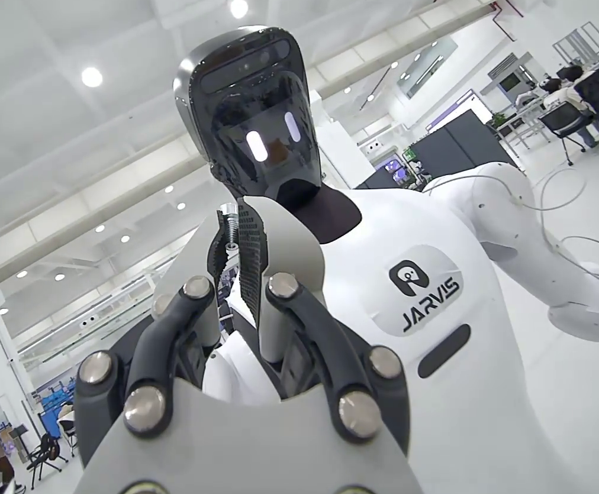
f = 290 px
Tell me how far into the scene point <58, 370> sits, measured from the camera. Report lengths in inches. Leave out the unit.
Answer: 223.7
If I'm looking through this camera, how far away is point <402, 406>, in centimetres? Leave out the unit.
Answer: 7.1
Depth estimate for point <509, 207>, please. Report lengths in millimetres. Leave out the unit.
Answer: 407
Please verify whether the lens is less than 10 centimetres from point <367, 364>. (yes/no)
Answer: Yes
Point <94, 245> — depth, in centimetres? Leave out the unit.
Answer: 568.5
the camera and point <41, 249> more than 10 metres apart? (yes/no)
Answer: No
